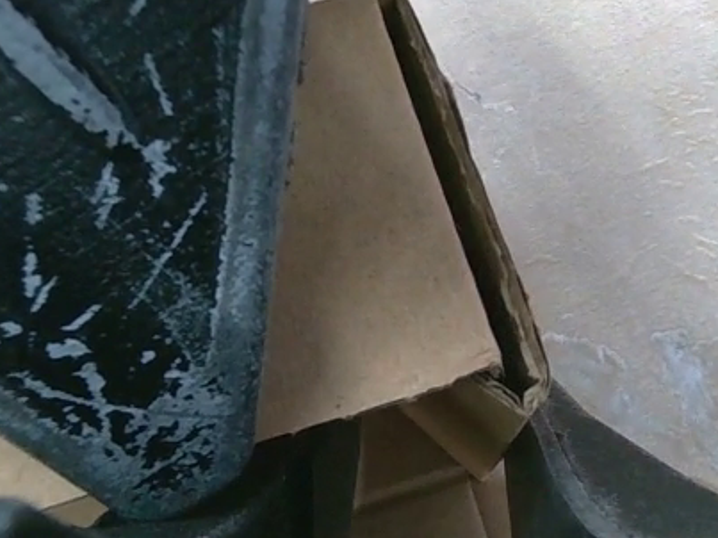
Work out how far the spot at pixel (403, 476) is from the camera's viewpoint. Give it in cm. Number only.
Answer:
15.9
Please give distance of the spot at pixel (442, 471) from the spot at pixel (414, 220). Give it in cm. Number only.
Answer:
7.5
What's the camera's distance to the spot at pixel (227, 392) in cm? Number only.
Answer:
6.7
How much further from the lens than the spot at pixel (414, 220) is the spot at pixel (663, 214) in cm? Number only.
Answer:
7.3
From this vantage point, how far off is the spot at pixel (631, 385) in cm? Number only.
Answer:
16.2
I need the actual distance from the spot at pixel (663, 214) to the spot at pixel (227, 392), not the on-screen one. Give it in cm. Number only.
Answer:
13.8
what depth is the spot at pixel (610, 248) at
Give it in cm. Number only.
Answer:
17.3
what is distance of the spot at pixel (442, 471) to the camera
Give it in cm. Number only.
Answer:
15.9
